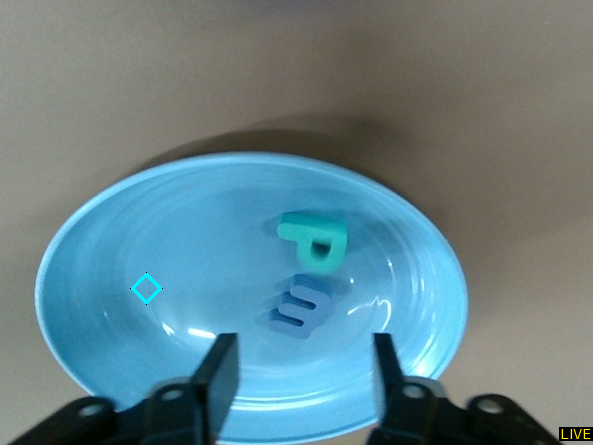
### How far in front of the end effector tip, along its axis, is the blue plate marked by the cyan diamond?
4.0 cm

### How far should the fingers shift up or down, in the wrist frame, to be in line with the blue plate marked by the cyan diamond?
up 1.4 cm

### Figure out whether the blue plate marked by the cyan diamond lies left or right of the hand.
left

